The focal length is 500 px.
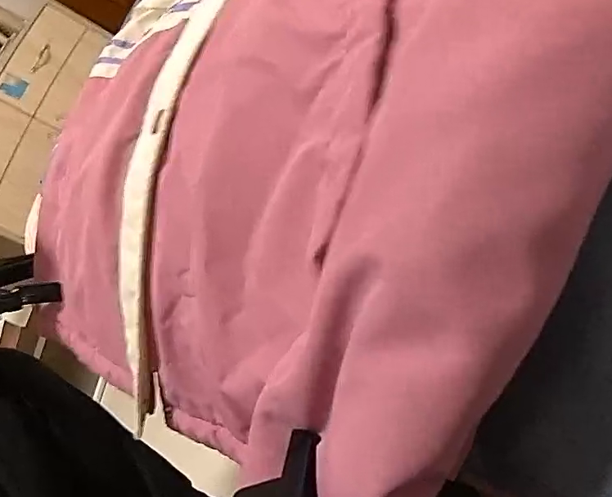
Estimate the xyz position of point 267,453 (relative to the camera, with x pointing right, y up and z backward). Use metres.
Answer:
(-0.010, -0.050, -0.117)

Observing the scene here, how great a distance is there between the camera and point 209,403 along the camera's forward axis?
22.5cm

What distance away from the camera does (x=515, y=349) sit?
0.086 m

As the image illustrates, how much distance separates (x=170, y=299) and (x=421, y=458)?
0.181 m

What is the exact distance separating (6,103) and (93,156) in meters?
1.498

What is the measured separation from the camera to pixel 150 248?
10.53 inches

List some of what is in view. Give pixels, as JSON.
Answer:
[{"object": "jacket", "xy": [362, 176]}]

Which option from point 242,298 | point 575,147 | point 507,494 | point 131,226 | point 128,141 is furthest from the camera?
point 128,141

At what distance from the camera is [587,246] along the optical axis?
0.320ft

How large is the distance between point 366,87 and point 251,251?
0.069 meters

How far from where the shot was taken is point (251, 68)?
0.204m

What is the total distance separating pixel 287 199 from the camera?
15.4cm

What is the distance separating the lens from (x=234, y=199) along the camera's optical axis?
0.185m

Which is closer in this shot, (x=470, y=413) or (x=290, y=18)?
(x=470, y=413)

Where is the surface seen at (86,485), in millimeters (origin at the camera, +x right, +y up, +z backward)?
(-264, -265, -501)

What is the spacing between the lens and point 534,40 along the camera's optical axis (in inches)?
3.11

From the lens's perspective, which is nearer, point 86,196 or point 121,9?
point 86,196

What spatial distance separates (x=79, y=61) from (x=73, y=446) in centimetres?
155.2
